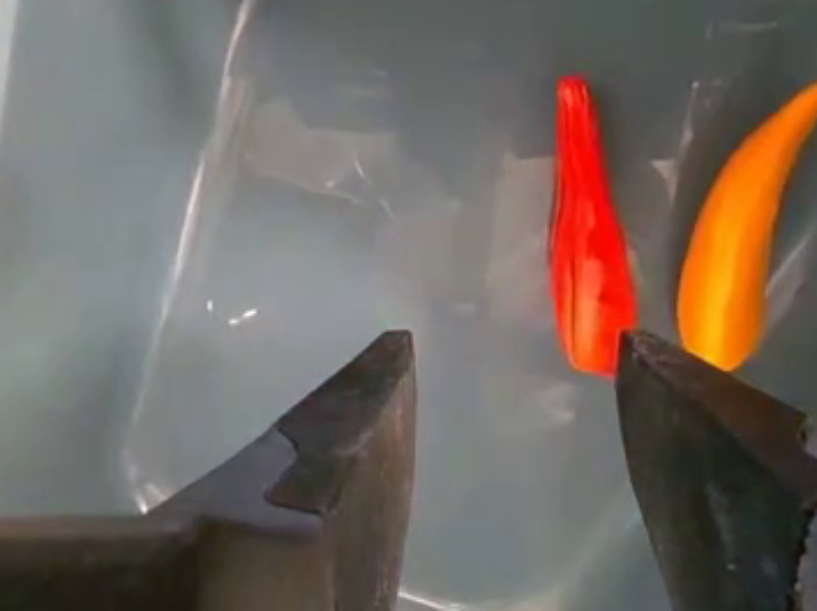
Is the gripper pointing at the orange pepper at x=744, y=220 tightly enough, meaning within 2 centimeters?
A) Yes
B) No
B
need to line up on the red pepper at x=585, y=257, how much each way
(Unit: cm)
1.2 centimeters right; 0.7 centimeters up
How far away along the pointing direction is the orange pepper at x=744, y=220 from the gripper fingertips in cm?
2.5 centimeters
